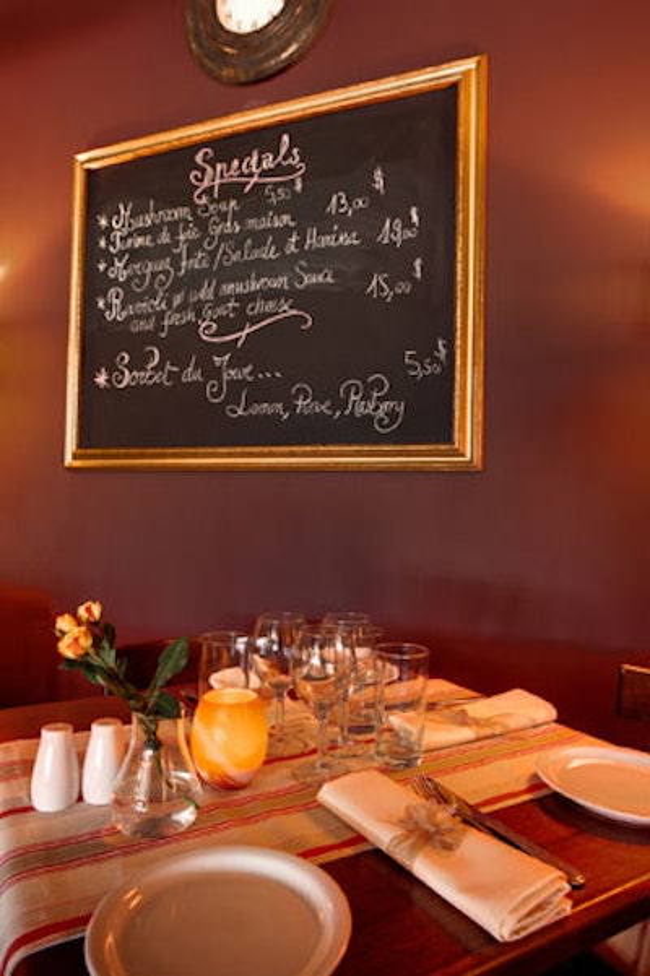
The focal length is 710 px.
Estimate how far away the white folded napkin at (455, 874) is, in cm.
72.6
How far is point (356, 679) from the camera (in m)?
1.121
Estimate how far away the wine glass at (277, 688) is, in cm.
115.3
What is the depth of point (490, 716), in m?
1.254
